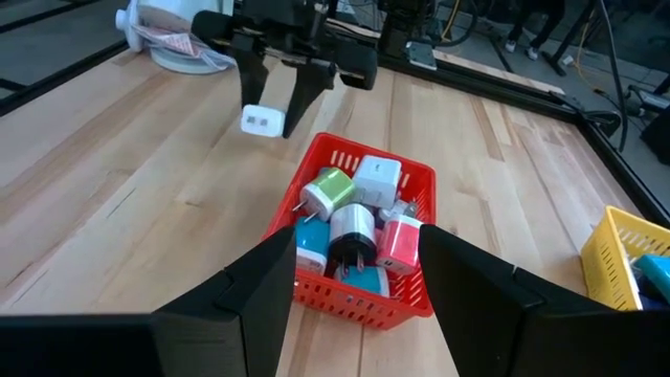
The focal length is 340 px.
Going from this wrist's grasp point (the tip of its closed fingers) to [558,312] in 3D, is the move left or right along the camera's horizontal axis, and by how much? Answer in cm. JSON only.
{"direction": "right", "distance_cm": 2.7}

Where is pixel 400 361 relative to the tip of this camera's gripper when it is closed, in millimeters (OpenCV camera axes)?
(36, 104, 127)

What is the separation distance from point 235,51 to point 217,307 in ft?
1.025

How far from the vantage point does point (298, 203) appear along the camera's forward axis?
0.869 feet

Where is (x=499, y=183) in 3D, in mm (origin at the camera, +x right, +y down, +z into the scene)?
(208, -2, 426)

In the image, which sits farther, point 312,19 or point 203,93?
point 203,93

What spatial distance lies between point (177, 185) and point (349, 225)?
6.60 inches

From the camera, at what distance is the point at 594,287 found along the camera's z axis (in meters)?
0.311

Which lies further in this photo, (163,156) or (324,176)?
(163,156)

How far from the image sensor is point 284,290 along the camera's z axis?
3.52 inches

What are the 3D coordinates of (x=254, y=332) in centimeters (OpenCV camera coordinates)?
(-1.6, 2.9, 6.7)

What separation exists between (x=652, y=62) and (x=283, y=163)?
4914mm

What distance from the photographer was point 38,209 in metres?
0.258

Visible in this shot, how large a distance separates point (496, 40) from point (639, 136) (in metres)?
1.633

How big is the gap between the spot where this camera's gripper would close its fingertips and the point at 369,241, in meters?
0.128

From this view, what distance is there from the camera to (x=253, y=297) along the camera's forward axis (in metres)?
0.066

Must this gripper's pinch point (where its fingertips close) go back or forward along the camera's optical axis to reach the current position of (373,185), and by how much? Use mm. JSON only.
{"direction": "forward", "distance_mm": 160}

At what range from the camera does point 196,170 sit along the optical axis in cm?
32.6

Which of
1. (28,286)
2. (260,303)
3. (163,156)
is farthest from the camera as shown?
(163,156)

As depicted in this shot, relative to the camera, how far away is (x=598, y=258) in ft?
1.054

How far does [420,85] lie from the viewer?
59.6 centimetres

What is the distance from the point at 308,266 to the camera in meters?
0.229

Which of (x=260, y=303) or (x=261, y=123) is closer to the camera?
(x=260, y=303)

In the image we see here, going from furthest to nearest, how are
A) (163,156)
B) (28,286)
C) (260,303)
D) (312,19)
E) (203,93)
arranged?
(203,93) → (163,156) → (312,19) → (28,286) → (260,303)

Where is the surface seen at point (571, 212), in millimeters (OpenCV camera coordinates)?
(291, 33, 415)

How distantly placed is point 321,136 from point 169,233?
0.147 meters

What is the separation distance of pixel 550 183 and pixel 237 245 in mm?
411
